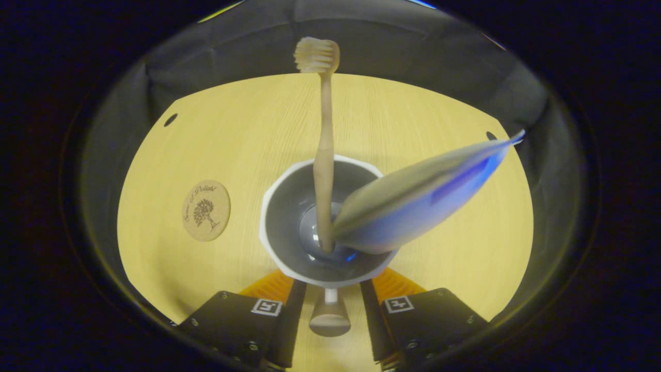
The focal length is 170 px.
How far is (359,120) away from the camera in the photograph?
228mm

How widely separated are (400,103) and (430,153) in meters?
0.13

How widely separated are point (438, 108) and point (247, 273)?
453mm

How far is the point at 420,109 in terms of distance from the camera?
9.80 inches

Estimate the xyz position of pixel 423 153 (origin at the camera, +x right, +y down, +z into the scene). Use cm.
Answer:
(13.3, -6.1, 20.8)

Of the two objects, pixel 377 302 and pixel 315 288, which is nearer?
pixel 377 302

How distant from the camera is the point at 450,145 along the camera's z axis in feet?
0.71

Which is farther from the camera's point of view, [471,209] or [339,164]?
[471,209]

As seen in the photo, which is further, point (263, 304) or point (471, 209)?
point (471, 209)

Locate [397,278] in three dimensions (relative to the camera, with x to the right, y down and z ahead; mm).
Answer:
(49, 73, 99)

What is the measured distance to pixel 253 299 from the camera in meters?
0.06

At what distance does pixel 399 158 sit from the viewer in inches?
8.02

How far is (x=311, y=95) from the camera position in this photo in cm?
25.3

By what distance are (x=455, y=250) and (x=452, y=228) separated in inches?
1.34

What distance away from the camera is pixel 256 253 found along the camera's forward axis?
0.16 m

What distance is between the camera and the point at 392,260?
0.510 ft

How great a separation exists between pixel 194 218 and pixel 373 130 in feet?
0.94

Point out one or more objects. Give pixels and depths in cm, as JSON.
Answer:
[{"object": "wooden tabletop", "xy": [248, 134], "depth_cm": 21.7}]
